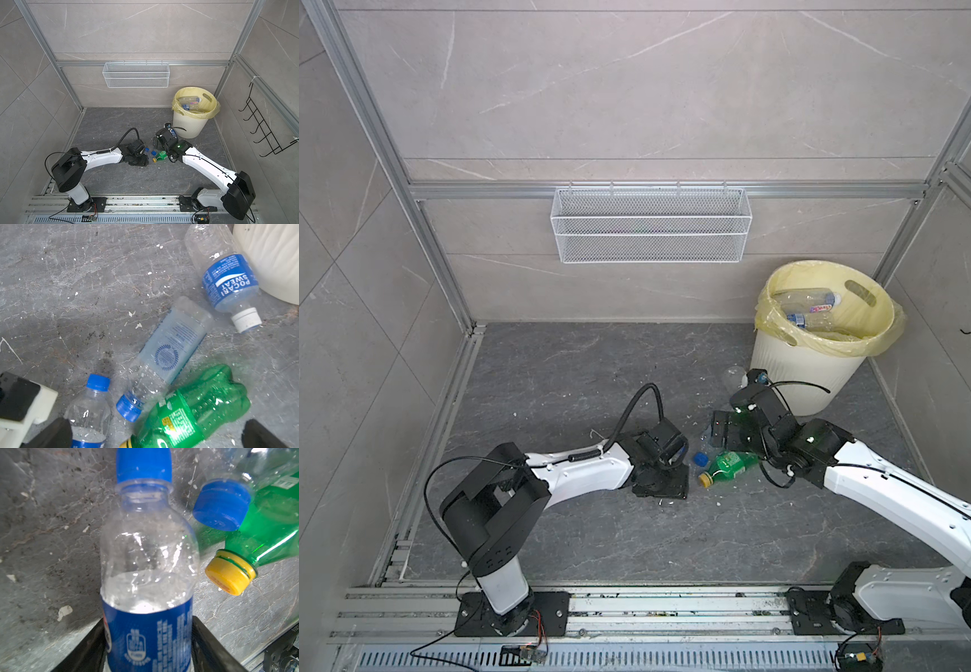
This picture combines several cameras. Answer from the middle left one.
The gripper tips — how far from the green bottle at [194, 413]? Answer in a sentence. The gap from the gripper tips to the green bottle at [194, 413] is around 11.8 centimetres.
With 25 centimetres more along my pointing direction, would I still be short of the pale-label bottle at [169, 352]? no
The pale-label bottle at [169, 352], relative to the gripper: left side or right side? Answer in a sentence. With respect to the fingers, the pale-label bottle at [169, 352] is located on the right.
